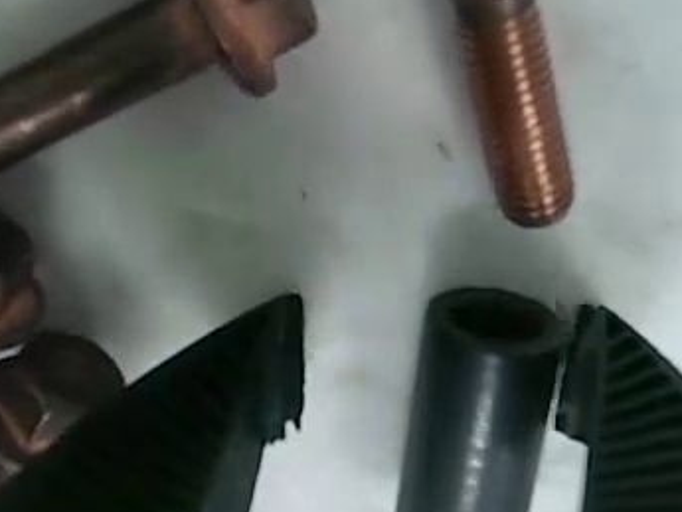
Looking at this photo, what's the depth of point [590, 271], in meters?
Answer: 0.121
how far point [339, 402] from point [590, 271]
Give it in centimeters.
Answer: 4.0
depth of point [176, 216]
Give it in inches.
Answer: 4.6
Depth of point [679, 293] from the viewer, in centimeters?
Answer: 12.3
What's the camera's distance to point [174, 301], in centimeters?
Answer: 12.2
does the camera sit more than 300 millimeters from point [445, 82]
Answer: Nope.
